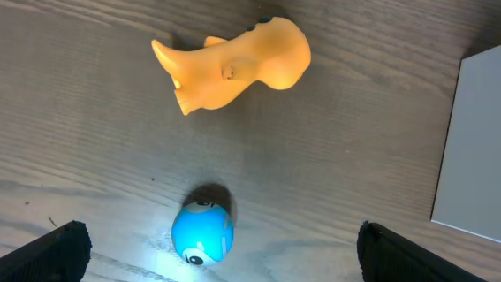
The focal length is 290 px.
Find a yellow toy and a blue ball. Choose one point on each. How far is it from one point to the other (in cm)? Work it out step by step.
Yellow toy: at (266, 57), depth ≈ 25.9 cm
Blue ball: at (203, 225), depth ≈ 25.2 cm
Gap in the image plane ≈ 16.1 cm
Depth gap = 25.9 − 25.2 = 0.7 cm
Straight-line distance = √(gap in the image plane² + depth gap²) = √(16.1² + 0.7²) = 16.1 cm
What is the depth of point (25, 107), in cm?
31.1
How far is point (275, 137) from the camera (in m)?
0.315
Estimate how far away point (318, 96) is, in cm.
31.8
